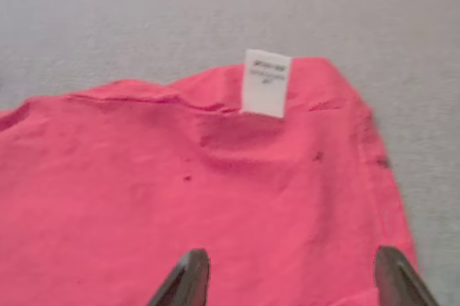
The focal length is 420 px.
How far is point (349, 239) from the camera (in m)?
0.199
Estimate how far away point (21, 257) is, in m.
0.193
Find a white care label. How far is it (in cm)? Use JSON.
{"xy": [266, 78], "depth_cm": 23.3}
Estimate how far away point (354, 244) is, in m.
0.197
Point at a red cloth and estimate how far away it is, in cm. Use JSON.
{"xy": [56, 193], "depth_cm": 21.1}
